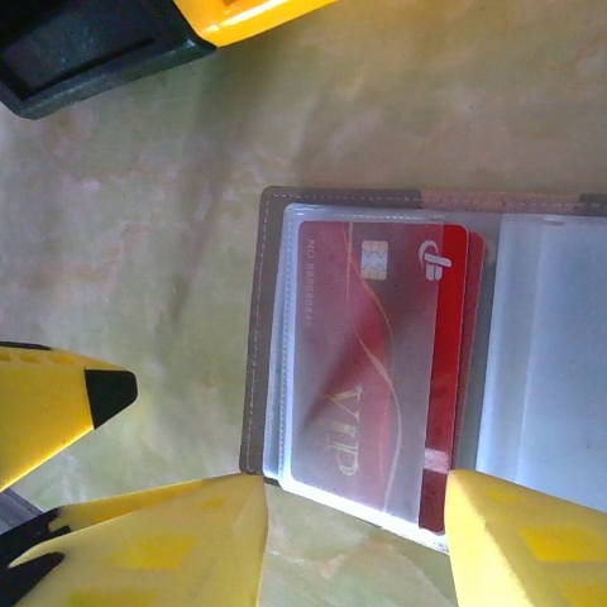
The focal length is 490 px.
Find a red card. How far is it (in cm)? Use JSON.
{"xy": [376, 281], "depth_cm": 14.1}
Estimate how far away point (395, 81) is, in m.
0.145
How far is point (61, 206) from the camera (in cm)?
25.5
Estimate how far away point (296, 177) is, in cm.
16.8
